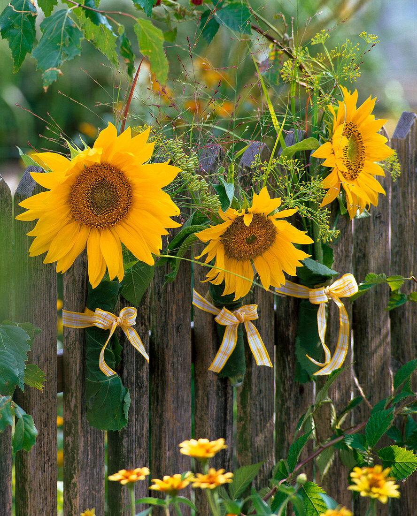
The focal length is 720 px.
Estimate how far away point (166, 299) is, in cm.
104.8
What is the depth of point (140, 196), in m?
0.839
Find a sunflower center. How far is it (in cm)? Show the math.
Position in the image: (100, 196)
Endpoints: (87, 225), (114, 167)
Apparent span = √((114 − 87)² + (225 − 167)²) = 64 px
Physical span ≈ 7.4 cm
Distance = focal length × physical span / apparent span = 720 × 7.4 / 64 = 83.2 cm
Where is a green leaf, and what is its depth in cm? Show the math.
Position in the image: (57, 45)
Endpoints: (43, 87), (68, 10)
Apparent span = √((68 − 43)² + (87 − 10)²) = 81 px
Physical span ≈ 7.9 cm
Distance = focal length × physical span / apparent span = 720 × 7.9 / 81 = 70.2 cm
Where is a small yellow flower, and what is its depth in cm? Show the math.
Position in the image: (374, 483)
Endpoints: (350, 474), (399, 493)
Apparent span = √((399 − 350)² + (493 − 474)²) = 53 px
Physical span ≈ 4.5 cm
Distance = focal length × physical span / apparent span = 720 × 4.5 / 53 = 61.1 cm
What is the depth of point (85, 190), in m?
0.830
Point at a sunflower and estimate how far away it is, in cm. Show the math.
Position in the image: (101, 204)
Endpoints: (30, 248), (169, 165)
Apparent span = √((169 − 30)² + (248 − 165)²) = 162 px
Physical span ≈ 18.7 cm
Distance = focal length × physical span / apparent span = 720 × 18.7 / 162 = 83.1 cm
